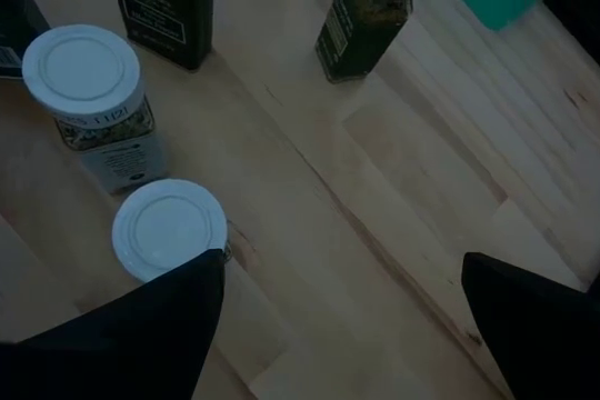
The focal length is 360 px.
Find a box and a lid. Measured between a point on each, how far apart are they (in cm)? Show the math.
Box: at (0, 23), depth ≈ 20.3 cm
Lid: at (171, 221), depth ≈ 14.8 cm
Offset across the image ≈ 16.2 cm
Depth offset = 20.3 − 14.8 = 5.5 cm
Straight-line distance = √(offset across the image² + depth offset²) = √(16.2² + 5.5²) = 17.1 cm
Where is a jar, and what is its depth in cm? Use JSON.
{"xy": [80, 62], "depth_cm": 15.4}
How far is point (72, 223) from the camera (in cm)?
23.2
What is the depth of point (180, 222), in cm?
14.9
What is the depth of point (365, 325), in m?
0.269
